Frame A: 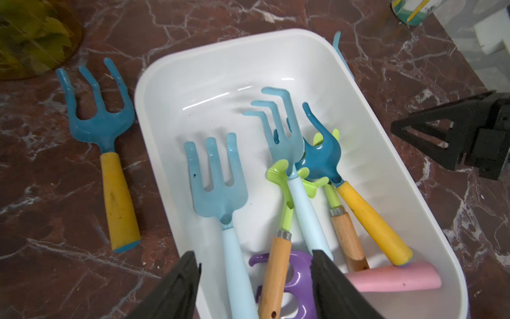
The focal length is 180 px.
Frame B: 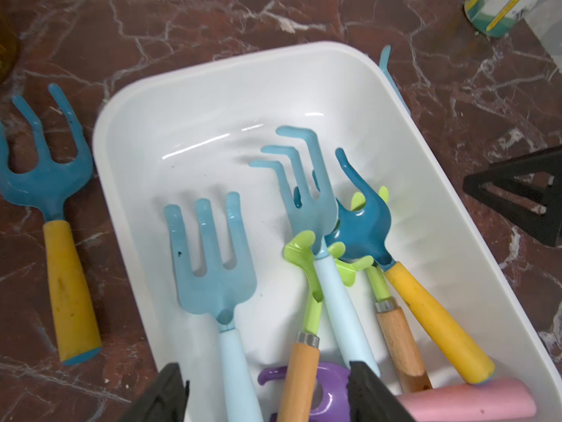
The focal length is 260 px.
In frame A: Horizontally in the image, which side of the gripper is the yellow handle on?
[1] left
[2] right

1

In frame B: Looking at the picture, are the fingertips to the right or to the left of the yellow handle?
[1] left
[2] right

2

